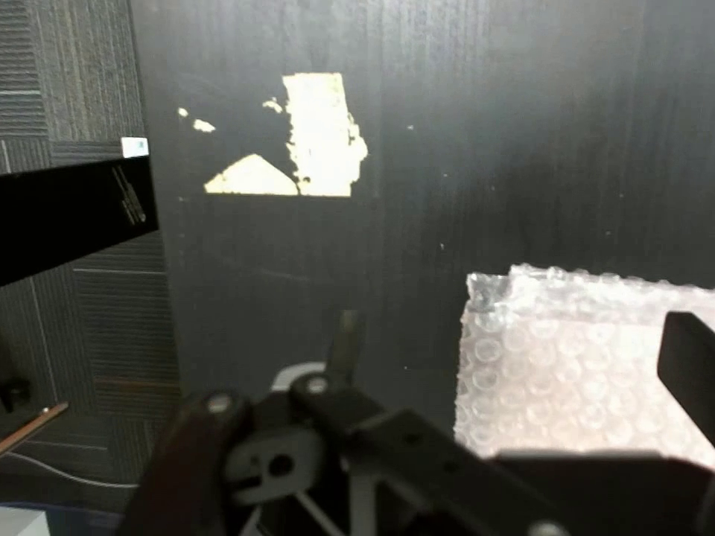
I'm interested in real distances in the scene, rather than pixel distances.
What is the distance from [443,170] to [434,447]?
0.147 metres

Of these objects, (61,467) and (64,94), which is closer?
(64,94)

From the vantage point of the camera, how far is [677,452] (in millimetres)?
218

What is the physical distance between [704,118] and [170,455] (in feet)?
0.668

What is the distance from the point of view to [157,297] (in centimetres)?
115.5

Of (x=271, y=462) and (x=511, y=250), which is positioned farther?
(x=511, y=250)

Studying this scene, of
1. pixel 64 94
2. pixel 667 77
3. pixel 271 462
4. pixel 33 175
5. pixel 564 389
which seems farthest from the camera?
pixel 64 94

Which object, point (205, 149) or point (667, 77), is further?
point (205, 149)

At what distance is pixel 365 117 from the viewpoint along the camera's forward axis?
218 mm

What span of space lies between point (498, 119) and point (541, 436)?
0.441 ft

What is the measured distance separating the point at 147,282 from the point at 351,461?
1.134m

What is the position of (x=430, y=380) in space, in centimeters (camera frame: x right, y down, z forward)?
(3.3, 5.0, 24.3)

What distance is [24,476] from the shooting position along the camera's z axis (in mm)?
1377

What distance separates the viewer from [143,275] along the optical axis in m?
1.146

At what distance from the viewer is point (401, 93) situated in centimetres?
21.2

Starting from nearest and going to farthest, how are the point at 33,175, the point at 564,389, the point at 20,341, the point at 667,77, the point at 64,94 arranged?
1. the point at 667,77
2. the point at 564,389
3. the point at 33,175
4. the point at 64,94
5. the point at 20,341

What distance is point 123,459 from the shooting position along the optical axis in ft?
4.266

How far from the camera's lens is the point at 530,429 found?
0.751 ft

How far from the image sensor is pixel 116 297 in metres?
1.173

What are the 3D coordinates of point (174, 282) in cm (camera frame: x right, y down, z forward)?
(-8.2, 0.7, 25.6)

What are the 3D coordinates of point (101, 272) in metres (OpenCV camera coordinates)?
(-0.514, 0.008, 1.161)

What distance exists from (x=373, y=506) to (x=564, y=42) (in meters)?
0.174

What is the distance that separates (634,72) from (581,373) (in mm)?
118
